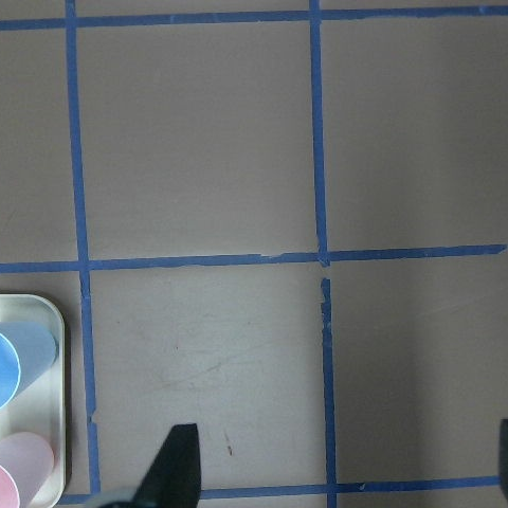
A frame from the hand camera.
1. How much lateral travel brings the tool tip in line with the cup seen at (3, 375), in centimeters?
Left: 31.0 centimeters
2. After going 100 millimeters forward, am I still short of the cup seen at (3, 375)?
Yes
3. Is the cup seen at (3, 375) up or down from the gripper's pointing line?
Down
